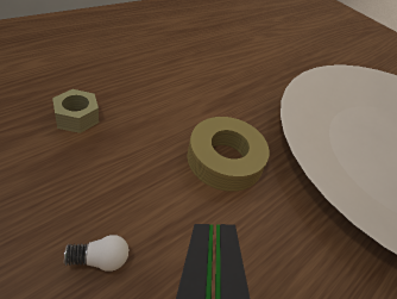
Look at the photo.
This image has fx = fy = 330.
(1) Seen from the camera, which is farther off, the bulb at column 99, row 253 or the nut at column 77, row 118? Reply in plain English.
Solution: For the bulb at column 99, row 253 versus the nut at column 77, row 118, the deeper object is the nut.
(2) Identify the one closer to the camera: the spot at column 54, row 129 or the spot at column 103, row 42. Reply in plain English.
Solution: Depth-wise, of the spot at column 54, row 129 and the spot at column 103, row 42, the nearer is the spot at column 54, row 129.
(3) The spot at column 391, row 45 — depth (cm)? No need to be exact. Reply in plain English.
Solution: The distance between the camera and the spot at column 391, row 45 comes out to 51 cm.
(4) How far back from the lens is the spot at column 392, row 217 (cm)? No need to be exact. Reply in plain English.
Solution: The spot at column 392, row 217 sits 26 cm from the camera.
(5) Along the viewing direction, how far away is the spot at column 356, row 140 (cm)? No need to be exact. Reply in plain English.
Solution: The distance between the camera and the spot at column 356, row 140 comes out to 32 cm.
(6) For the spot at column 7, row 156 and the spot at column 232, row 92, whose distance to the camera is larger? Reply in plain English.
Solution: Looking at the spot at column 7, row 156 and the spot at column 232, row 92, the one further back is the spot at column 232, row 92.
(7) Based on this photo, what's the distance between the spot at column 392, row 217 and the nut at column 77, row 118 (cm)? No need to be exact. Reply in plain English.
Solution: The nut at column 77, row 118 lies at a distance from the spot at column 392, row 217 of about 26 cm.
